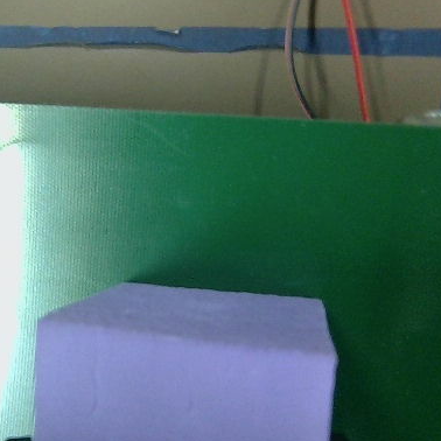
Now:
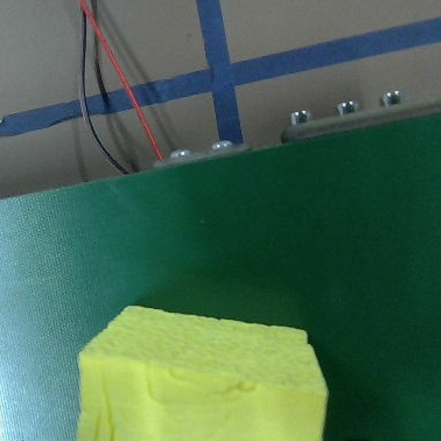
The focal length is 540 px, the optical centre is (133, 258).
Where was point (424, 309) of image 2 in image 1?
out of view
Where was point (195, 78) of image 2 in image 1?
[433, 37]
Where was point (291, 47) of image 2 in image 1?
out of view
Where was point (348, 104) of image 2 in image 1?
out of view
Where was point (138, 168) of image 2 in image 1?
hidden
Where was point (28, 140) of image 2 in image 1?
[202, 62]
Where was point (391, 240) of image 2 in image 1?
out of view
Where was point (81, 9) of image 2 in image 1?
out of view
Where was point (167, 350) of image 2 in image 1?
moved
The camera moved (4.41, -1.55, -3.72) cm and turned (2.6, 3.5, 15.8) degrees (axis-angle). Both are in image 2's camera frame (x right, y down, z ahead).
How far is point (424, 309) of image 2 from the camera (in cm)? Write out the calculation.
Match in image 1: out of view, so can't triangulate
Depth by eye ≈ 17.0 cm
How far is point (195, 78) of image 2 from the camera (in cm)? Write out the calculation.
Match in image 1: (433, 37)
Lens distortion: small
Without the rotation = (433, 37) rotated by (-2.6, -3.5, -15.8) degrees = (322, 5)
Disparity in x = 322 − 195 = 127 px
Pixels from centre = 322 − 133 = 189 px
Depth = (focal length × move right − pixels from centre × move ahead) ÷ disparity = (540 × 4.41 − 189 × (-3.72)) ÷ 127 = (2381.4 − (-703.08)) ÷ 127 = 3084.48 ÷ 127 = 24.3 cm
